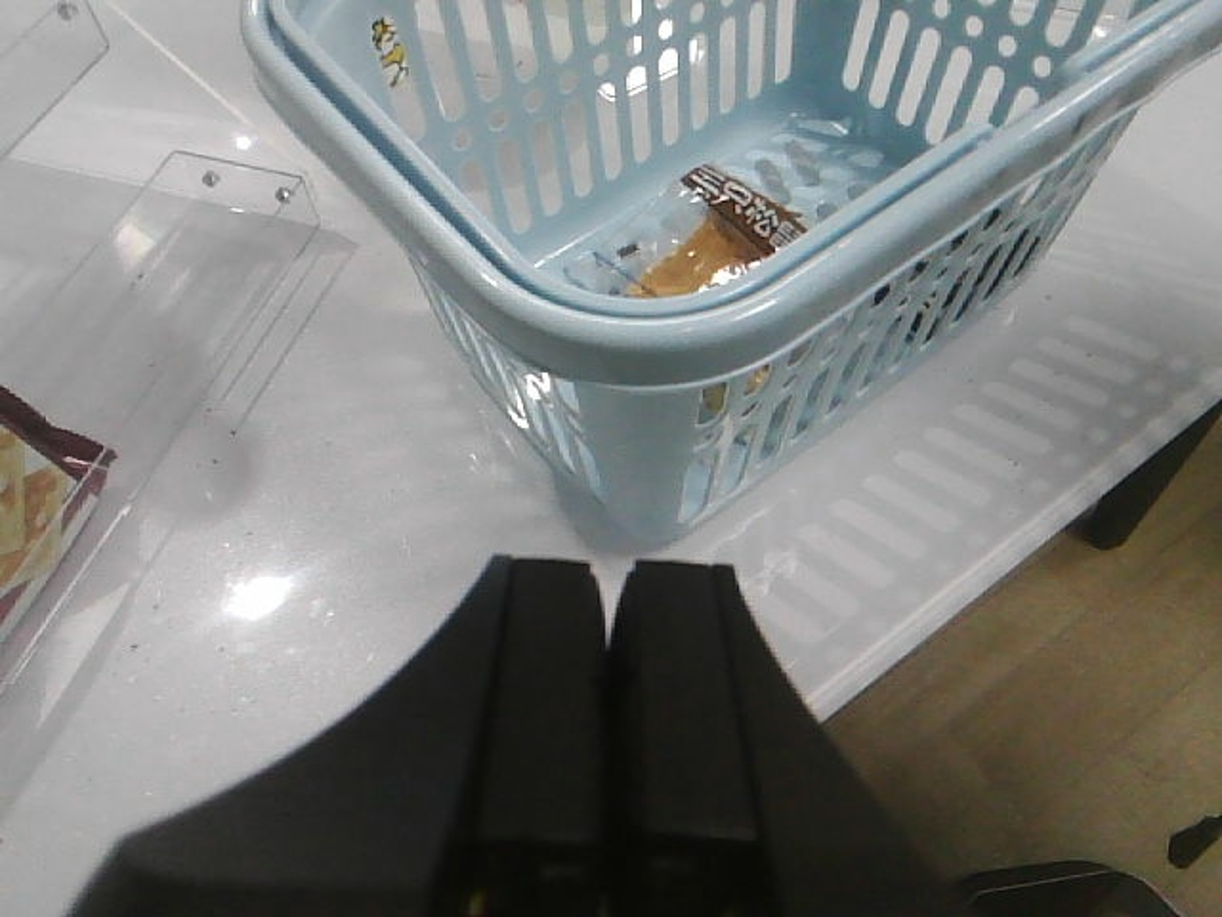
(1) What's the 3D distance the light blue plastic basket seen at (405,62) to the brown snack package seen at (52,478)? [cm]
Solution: roughly 21.8 cm
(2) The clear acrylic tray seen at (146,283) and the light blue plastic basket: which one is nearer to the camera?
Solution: the light blue plastic basket
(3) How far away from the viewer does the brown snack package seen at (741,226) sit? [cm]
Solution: roughly 39.2 cm
